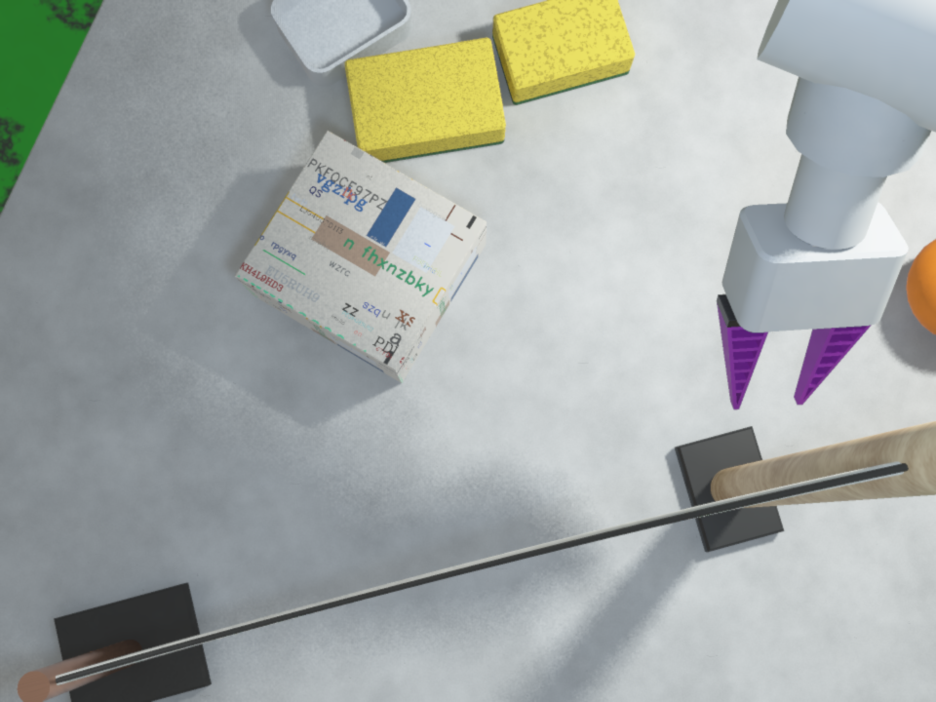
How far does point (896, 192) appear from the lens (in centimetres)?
90.8

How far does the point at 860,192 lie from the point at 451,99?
0.389m

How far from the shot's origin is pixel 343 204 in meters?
0.836

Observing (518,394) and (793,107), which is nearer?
(793,107)

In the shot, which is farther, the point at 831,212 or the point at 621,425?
the point at 621,425

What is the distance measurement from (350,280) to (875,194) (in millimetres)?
381

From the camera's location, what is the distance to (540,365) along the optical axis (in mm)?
889

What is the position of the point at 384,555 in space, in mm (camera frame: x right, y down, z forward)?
(-62, 152, 868)

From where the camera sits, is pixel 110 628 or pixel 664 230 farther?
pixel 664 230

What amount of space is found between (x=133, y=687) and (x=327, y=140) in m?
0.419

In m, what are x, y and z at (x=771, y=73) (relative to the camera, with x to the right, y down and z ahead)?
(0.241, -0.220, 0.923)

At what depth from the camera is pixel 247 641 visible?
0.859m

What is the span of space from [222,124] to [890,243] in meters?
0.533

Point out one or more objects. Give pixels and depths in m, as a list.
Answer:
- box (364, 255): 0.830 m

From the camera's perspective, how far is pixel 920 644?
85.7 centimetres

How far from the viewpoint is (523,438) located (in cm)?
88.1

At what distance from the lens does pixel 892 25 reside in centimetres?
48.7

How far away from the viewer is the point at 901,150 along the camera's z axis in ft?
1.776
